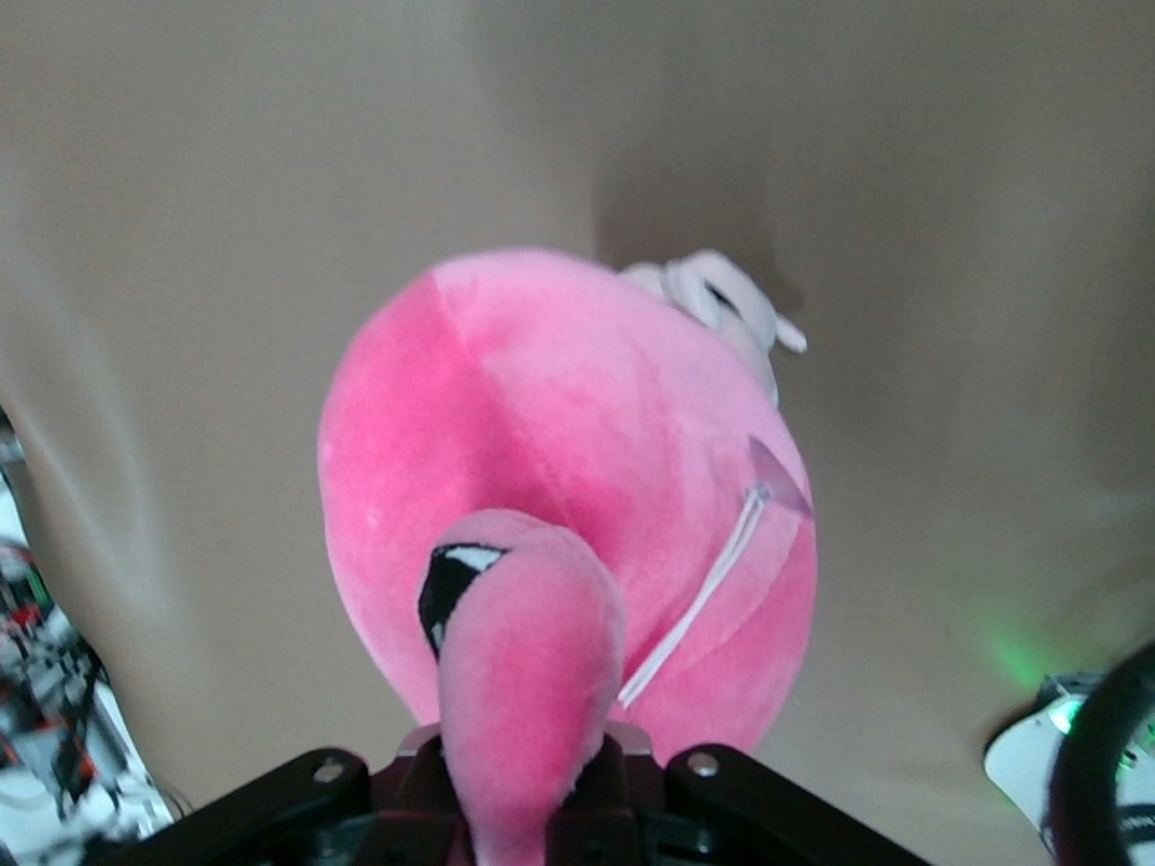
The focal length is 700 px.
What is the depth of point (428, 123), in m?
0.458
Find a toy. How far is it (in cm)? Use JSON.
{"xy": [567, 491], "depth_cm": 16.1}
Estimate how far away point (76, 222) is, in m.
0.474
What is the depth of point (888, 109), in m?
0.471
